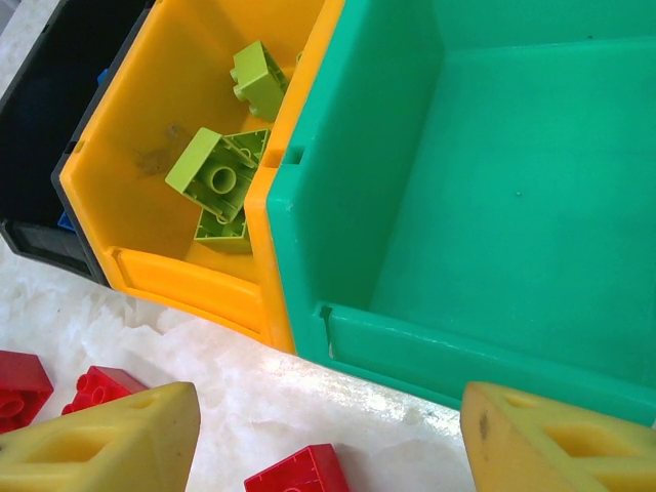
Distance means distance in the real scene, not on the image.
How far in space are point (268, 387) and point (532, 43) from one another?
0.204 m

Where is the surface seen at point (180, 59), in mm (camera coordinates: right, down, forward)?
(-79, -102, 214)

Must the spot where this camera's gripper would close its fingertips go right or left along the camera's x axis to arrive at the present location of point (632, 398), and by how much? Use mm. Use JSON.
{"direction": "right", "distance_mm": 73}

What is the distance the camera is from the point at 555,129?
0.560 ft

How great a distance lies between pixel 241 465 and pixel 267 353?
51 mm

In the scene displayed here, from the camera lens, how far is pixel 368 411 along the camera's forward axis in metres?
0.165

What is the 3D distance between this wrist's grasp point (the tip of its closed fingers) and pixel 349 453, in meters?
0.084

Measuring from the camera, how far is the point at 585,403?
102 millimetres

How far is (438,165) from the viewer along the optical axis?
0.187 metres

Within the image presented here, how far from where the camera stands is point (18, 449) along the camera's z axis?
6.3 cm

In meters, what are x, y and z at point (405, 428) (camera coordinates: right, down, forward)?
(0.030, 0.070, 0.156)

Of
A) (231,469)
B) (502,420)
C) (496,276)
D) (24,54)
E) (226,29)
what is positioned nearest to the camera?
(502,420)

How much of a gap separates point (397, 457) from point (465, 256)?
8.4 centimetres

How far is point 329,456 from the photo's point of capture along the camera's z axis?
155mm

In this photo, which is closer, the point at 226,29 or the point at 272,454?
the point at 272,454

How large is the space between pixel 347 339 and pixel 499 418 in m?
0.065

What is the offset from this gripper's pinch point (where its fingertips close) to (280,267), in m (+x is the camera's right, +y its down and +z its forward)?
(-0.016, -0.030, 0.036)

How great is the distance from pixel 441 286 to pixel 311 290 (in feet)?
0.207

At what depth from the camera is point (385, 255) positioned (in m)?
0.180

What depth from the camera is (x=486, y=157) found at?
7.04 inches

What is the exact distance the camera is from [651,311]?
0.134 m

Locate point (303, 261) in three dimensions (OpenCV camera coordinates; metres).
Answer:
(-0.008, 0.004, 0.125)

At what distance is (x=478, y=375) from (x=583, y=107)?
12.8cm

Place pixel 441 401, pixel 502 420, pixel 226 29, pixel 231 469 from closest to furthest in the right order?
1. pixel 502 420
2. pixel 441 401
3. pixel 231 469
4. pixel 226 29

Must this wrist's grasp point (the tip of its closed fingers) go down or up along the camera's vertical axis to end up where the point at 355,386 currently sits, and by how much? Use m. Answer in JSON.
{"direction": "down", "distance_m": 0.023}

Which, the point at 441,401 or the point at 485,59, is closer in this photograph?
the point at 441,401
